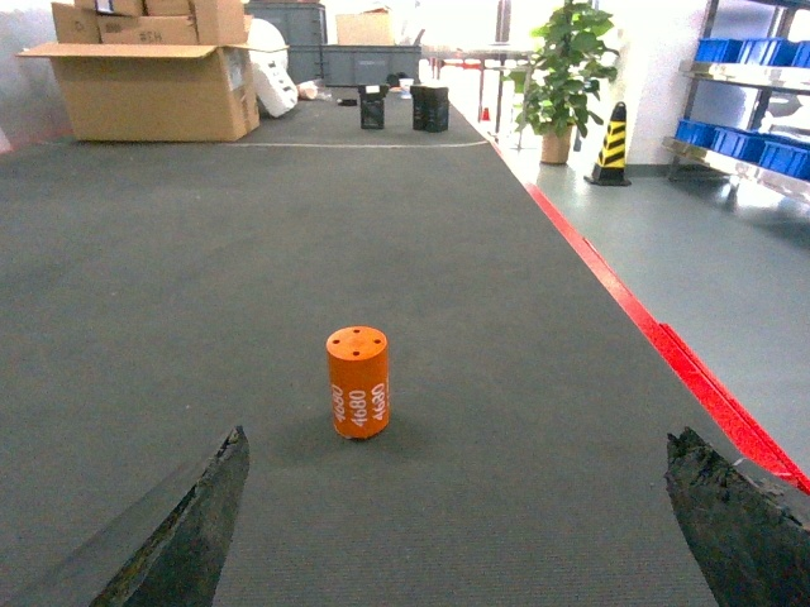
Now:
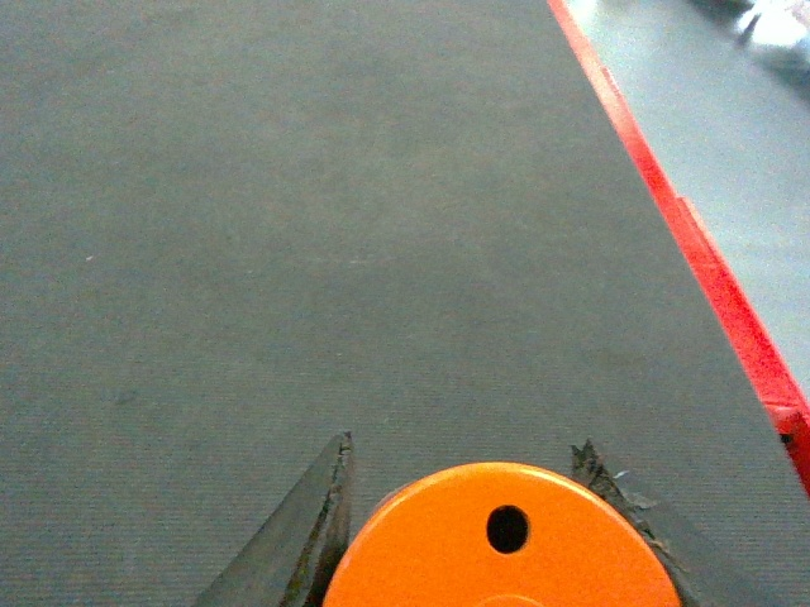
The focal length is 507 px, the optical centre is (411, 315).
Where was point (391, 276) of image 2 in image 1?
[420, 401]
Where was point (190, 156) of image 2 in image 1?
[260, 331]
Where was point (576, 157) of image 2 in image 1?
[567, 303]
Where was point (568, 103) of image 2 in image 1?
[556, 265]
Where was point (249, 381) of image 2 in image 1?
[310, 485]
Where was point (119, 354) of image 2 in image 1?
hidden
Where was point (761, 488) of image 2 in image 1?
hidden
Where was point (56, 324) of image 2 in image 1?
[163, 454]
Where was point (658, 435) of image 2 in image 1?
[662, 506]
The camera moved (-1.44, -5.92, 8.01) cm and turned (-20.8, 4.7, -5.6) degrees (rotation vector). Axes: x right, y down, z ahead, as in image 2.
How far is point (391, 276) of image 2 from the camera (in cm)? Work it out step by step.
Match in image 1: (420, 401)
Lens distortion: small
With the camera's turn undone = (420, 401) rotated by (20.8, -4.7, 5.6) degrees = (379, 213)
Shift in y = 213 − 276 = -63 px
Pixels from centre = 213 − 315 = -102 px
Depth = (focal length × move down − pixels from centre × move ahead) / shift = (507 × (-5.92) − (-102) × 8.01) / (-63) = (-3001.44 − (-817.02)) / (-63) = -2184.42 / (-63) = 34.7 cm
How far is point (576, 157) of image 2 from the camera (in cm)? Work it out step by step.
Match in image 1: (567, 303)
Lens distortion: small
With the camera's turn undone = (567, 303) rotated by (20.8, -4.7, 5.6) degrees = (541, 126)
Shift in x = 541 − 576 = -35 px
Pixels from centre = 541 − 411 = 130 px
Depth = (focal length × move right − pixels from centre × move ahead) / shift = (507 × (-1.44) − 130 × 8.01) / (-35) = (-730.08 − 1041.3) / (-35) = -1771.38 / (-35) = 50.6 cm
